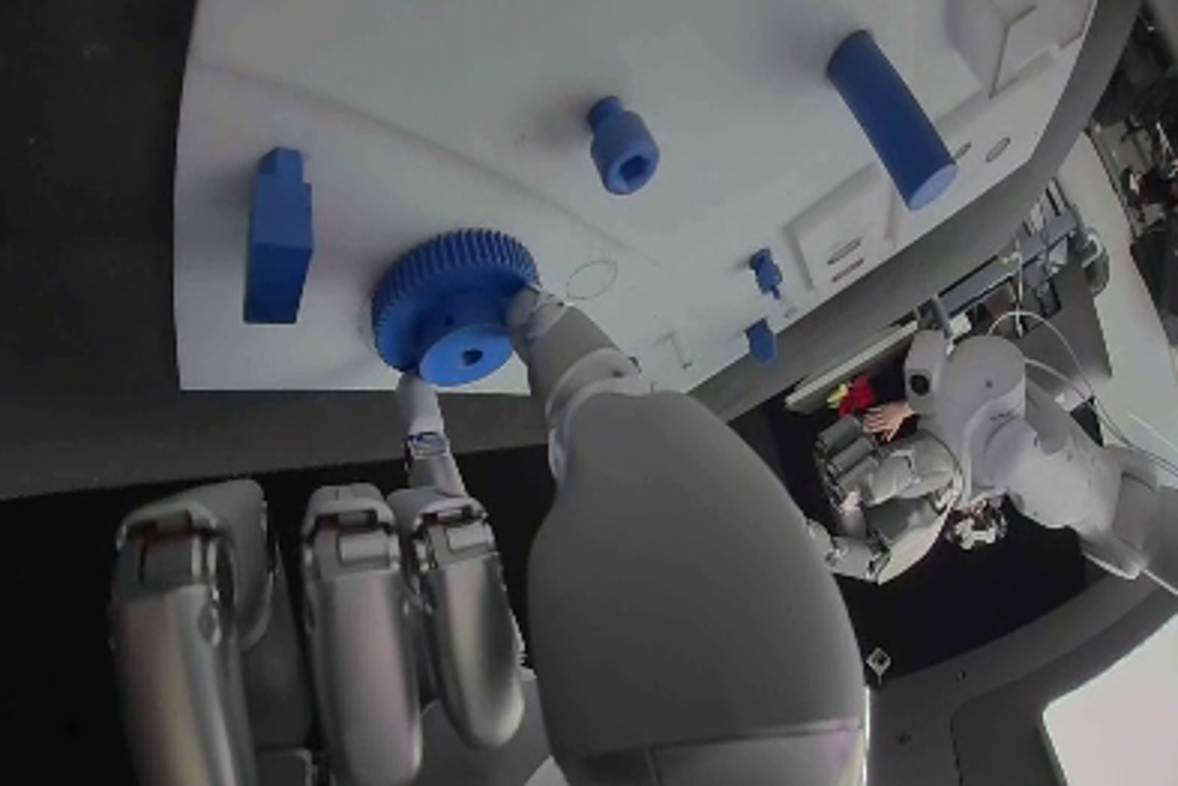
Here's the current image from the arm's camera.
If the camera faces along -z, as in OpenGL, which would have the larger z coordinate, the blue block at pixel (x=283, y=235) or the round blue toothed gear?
The blue block.
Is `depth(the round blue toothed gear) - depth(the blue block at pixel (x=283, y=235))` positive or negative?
Positive.
